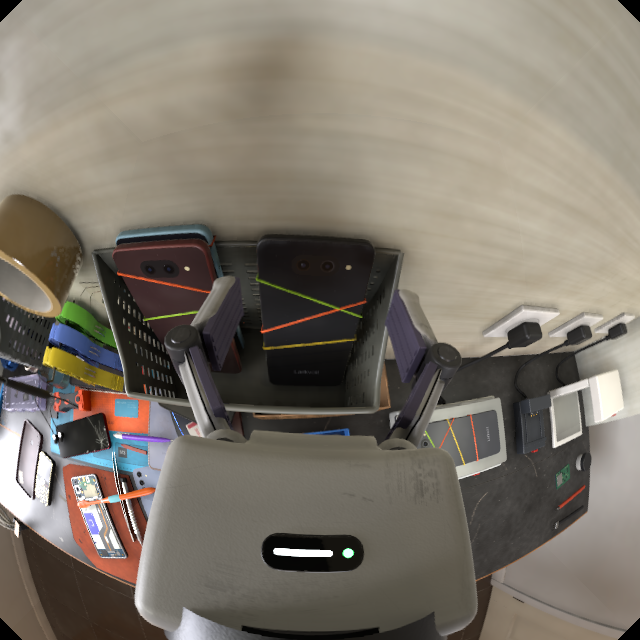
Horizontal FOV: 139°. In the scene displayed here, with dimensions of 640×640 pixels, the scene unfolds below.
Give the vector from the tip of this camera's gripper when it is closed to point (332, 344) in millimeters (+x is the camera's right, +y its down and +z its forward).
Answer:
(12, 27, 79)

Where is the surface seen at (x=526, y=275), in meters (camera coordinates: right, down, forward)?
(0.187, -0.040, 0.185)

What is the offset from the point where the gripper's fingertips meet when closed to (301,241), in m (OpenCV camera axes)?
(-0.009, -0.040, 0.014)

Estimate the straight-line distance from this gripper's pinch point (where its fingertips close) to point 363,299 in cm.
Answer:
5.8

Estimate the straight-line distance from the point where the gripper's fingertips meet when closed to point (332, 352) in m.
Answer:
0.094

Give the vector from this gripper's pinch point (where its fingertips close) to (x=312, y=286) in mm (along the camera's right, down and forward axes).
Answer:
(-3, -16, 37)

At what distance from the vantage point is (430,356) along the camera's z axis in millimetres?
98

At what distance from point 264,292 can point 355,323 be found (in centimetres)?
7.2

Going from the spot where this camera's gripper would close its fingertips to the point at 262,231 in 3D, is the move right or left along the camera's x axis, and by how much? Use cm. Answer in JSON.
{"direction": "left", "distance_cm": 3.3}

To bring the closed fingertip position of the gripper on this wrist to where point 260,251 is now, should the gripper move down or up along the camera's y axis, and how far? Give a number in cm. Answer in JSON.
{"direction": "up", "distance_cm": 3.5}

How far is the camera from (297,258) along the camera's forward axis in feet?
0.518

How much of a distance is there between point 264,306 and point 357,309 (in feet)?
0.219

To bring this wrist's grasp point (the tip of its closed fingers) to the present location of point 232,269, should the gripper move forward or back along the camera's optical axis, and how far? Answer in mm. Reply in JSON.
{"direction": "forward", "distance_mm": 49}

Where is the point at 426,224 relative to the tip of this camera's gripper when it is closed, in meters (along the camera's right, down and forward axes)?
(0.067, -0.051, 0.008)

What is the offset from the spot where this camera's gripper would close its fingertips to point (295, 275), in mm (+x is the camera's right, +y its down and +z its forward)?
(-14, -22, 31)

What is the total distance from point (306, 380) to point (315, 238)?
0.148 metres

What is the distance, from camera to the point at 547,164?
3.38 inches

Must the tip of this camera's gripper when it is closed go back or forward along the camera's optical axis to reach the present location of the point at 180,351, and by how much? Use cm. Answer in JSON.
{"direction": "back", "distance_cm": 4.7}

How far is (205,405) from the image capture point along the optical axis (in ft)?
0.241

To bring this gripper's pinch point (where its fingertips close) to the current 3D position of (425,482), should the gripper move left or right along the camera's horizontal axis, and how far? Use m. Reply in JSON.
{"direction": "right", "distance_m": 0.025}
